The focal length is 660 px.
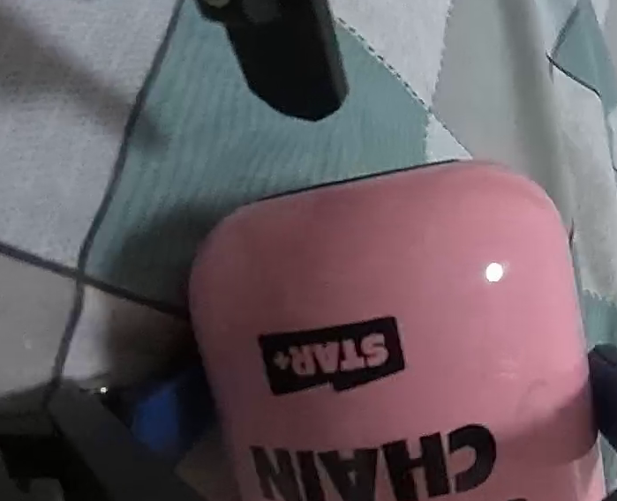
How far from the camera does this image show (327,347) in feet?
0.320

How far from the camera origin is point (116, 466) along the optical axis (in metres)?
0.072

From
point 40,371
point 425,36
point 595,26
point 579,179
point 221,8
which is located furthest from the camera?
point 595,26

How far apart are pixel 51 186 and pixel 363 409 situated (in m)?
0.073

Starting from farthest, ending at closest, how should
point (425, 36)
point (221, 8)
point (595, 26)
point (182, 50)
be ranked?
1. point (595, 26)
2. point (425, 36)
3. point (182, 50)
4. point (221, 8)

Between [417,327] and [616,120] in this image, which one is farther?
[616,120]

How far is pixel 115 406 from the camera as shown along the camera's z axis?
0.109 meters

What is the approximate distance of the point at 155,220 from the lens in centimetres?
13.9

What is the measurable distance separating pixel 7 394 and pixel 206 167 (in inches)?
2.71

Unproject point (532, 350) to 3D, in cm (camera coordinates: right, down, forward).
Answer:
(3.5, 1.6, 10.0)

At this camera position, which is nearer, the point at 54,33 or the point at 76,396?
the point at 76,396

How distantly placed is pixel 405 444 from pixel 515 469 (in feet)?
0.063

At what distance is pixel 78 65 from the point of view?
127 millimetres

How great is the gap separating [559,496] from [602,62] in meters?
0.322

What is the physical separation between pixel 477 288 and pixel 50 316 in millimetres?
79

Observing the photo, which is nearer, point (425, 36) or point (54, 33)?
point (54, 33)

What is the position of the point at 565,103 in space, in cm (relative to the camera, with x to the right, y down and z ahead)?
(12.1, -6.9, 28.9)

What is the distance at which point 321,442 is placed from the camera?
0.100 metres

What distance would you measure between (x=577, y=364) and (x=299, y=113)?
0.065 m

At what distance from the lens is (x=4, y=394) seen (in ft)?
0.362

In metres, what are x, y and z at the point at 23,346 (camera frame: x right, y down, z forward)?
(-0.054, 0.018, 0.114)

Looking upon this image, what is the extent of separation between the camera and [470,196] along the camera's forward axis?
10.2 cm

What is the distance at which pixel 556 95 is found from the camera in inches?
11.16
